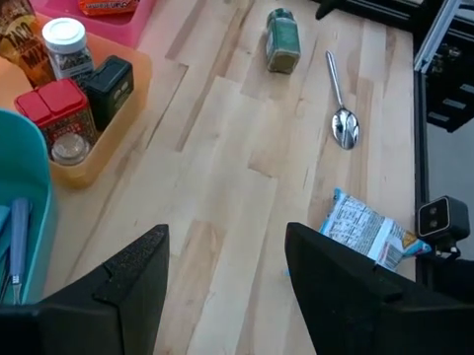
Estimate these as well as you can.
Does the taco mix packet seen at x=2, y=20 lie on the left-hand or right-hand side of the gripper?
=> left
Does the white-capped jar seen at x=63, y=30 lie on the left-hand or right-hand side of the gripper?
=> left
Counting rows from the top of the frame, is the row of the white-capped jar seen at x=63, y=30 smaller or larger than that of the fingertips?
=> smaller
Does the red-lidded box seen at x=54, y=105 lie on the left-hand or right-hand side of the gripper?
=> left
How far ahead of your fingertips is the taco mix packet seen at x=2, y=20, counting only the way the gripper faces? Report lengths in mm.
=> 306 mm
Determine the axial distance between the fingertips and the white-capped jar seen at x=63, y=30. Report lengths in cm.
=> 28.6 cm
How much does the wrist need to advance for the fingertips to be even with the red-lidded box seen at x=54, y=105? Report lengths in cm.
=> 24.0 cm
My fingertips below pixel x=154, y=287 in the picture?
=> no
